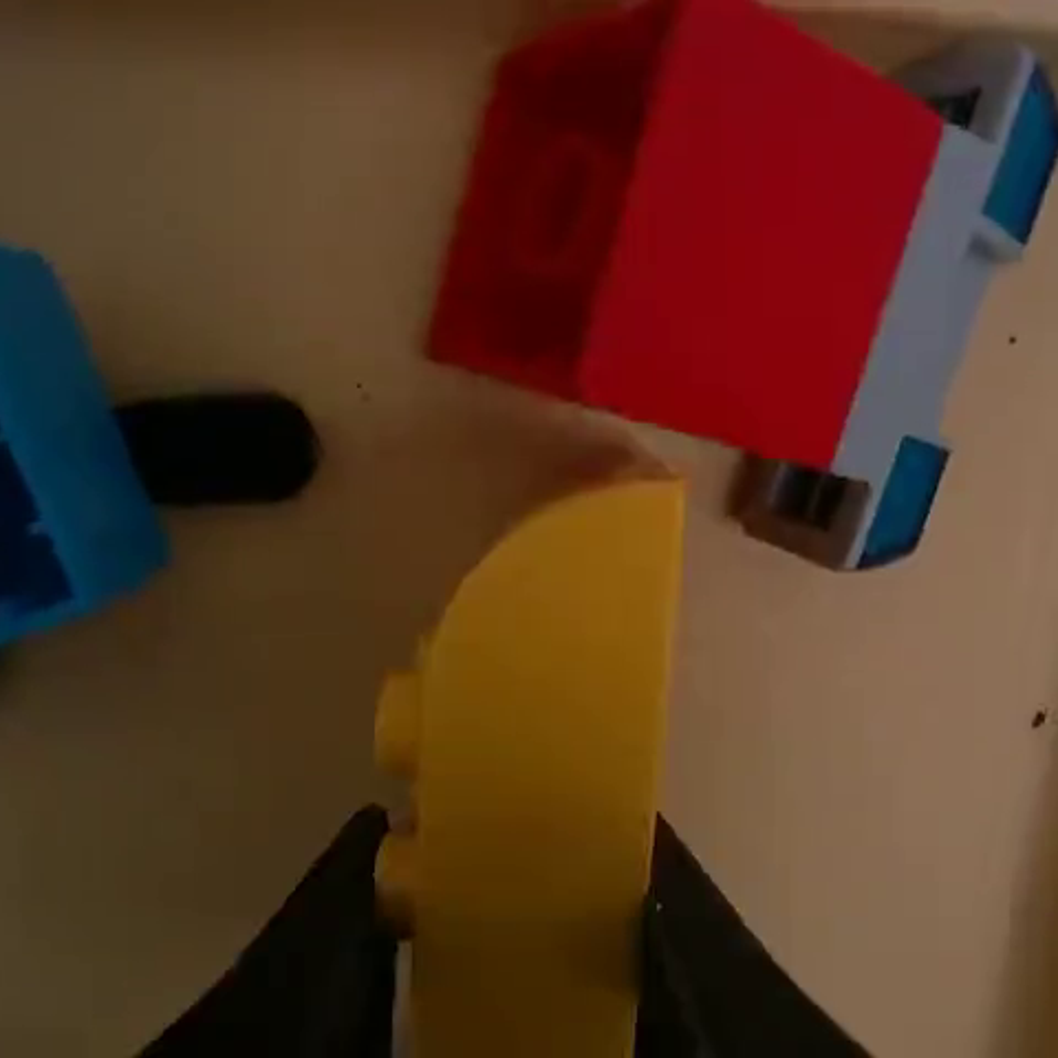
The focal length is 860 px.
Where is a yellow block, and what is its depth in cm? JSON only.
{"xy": [547, 752], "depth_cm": 7.1}
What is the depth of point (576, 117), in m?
0.07
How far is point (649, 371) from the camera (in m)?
0.07
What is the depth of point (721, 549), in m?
0.10
